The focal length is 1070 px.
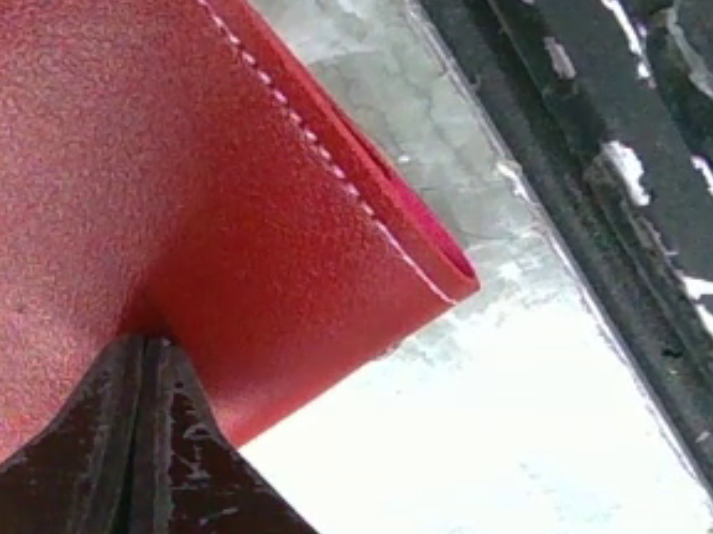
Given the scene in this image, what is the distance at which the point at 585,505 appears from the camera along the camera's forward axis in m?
0.17

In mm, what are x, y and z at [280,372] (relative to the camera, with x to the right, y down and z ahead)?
(-11, 14, 145)

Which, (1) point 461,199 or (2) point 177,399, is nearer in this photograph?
(2) point 177,399

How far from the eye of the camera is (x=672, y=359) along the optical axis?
16.3cm

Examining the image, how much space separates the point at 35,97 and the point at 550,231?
0.07 meters

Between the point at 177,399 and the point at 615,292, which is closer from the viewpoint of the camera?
the point at 177,399

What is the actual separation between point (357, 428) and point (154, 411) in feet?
0.20

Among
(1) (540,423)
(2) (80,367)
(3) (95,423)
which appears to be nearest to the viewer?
(3) (95,423)

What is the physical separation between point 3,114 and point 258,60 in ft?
0.11

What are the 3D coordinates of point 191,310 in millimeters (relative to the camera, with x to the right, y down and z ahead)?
(-22, 6, 141)

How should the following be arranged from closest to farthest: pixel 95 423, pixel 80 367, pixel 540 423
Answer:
1. pixel 95 423
2. pixel 80 367
3. pixel 540 423

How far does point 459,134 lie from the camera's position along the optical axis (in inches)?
5.86

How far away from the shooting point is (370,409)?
165mm

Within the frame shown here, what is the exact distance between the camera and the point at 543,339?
0.526 ft

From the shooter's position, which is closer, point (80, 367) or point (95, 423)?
point (95, 423)

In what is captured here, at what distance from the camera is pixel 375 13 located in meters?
0.14

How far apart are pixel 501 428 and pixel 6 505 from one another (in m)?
0.10

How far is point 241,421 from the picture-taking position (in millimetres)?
149

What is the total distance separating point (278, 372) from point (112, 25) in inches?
2.01

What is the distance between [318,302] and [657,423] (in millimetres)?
58

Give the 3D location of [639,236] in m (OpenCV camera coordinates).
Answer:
(0.038, -0.004, 0.154)

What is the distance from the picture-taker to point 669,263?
0.15m

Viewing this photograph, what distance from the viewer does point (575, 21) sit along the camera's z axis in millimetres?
142
